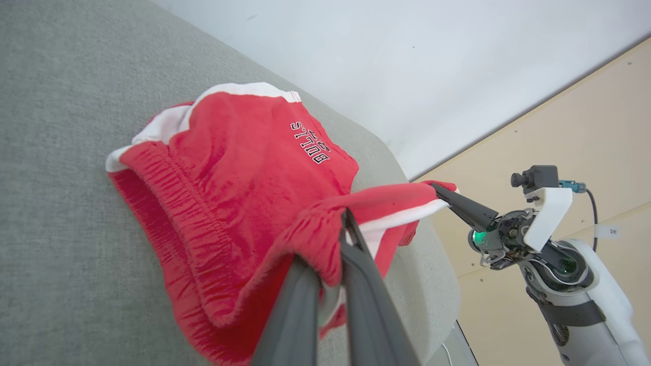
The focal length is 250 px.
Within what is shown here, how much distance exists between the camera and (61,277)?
0.107m

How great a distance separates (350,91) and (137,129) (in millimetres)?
660

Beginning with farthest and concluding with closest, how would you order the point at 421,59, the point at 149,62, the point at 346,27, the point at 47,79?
the point at 421,59
the point at 346,27
the point at 149,62
the point at 47,79

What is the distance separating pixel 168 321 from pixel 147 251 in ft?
0.127

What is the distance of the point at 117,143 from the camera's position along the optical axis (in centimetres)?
15.3

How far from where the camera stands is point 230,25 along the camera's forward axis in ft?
1.572

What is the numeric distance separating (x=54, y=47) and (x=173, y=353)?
0.687 feet

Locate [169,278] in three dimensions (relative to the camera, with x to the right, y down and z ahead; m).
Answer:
(-0.089, 0.059, 0.141)

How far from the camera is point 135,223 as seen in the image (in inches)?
5.45

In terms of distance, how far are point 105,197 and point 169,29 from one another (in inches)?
8.74

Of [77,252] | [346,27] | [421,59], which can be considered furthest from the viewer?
[421,59]

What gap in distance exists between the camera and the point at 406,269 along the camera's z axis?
1.281 ft

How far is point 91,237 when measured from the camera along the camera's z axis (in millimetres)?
122

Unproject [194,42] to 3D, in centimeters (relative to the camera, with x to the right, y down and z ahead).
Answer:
(-15.0, -15.5, 28.4)

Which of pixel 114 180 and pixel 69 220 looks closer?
pixel 69 220

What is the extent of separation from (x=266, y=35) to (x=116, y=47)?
0.380 m

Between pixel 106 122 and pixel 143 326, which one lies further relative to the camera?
pixel 106 122

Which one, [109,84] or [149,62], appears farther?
[149,62]

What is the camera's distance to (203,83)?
0.824 feet

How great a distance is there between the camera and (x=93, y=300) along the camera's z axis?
11.1 cm

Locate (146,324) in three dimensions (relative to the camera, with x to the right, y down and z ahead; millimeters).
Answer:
(-89, 75, 121)

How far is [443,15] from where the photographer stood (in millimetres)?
620

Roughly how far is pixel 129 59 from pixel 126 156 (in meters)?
0.114
